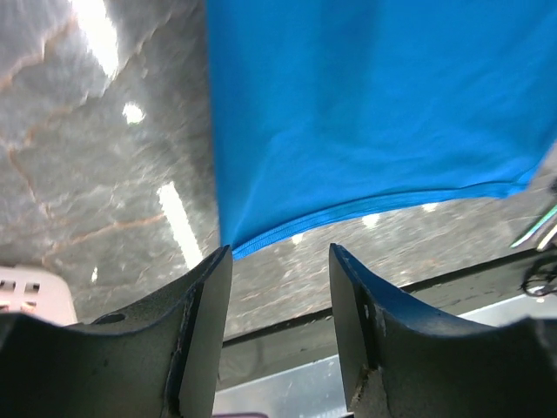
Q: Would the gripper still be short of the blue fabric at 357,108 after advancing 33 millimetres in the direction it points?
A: yes
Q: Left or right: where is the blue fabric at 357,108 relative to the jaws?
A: right
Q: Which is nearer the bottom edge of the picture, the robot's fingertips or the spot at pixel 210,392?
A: the spot at pixel 210,392
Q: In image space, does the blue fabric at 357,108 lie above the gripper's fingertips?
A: yes
